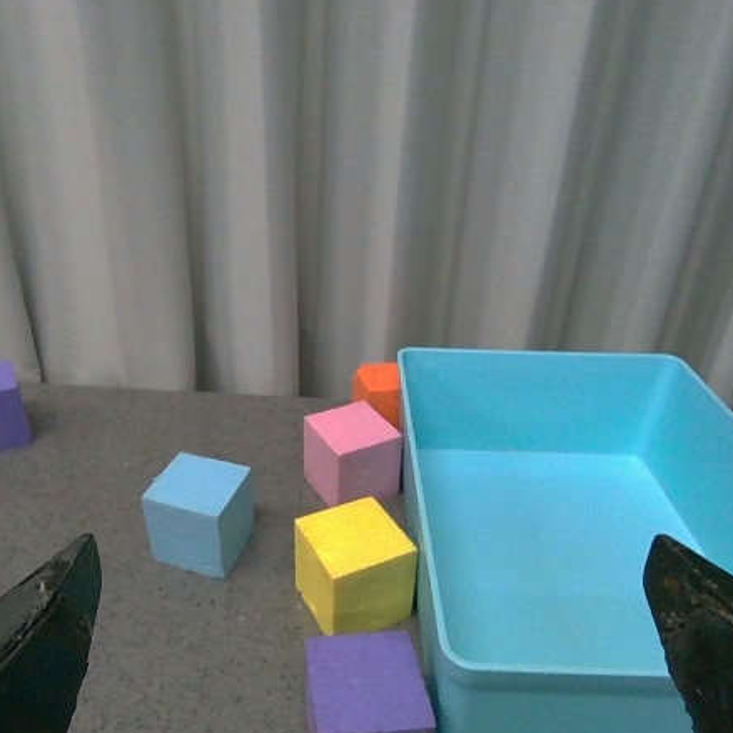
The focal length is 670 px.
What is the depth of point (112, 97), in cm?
56.0
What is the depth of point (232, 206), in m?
0.618
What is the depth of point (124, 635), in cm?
43.4
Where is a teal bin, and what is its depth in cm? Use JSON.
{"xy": [571, 556], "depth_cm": 49.7}
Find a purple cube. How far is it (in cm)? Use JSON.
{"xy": [369, 708], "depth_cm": 32.0}
